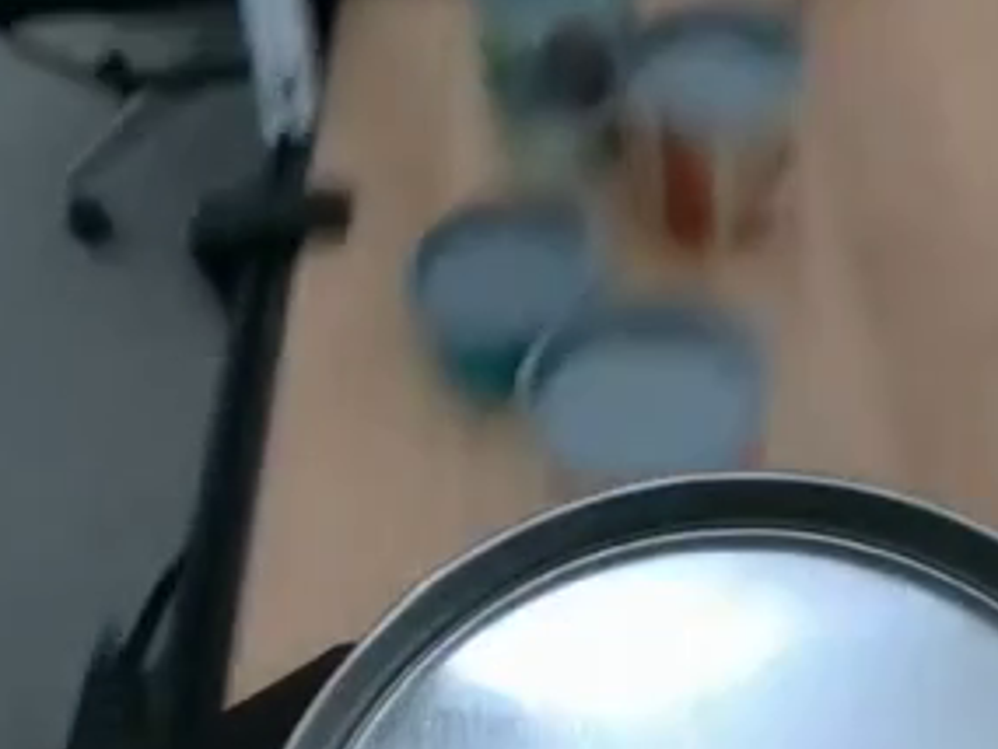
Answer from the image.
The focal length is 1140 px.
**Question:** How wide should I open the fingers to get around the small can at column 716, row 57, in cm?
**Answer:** 6 centimetres.

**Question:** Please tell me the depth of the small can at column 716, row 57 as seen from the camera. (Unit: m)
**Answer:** 0.37 metres.

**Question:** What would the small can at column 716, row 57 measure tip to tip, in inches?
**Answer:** 3 inches.

